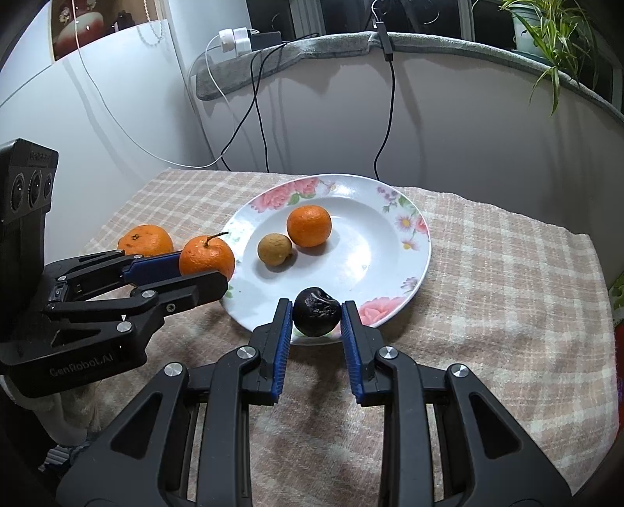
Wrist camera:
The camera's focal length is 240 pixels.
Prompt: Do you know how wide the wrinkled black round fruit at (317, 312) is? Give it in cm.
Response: It measures about 2.5 centimetres.

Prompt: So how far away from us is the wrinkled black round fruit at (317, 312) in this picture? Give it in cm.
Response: The depth is 11.7 centimetres.

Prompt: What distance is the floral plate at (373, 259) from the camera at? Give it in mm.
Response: Somewhere near 193 millimetres.

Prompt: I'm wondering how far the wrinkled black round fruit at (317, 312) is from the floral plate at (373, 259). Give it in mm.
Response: 92 millimetres

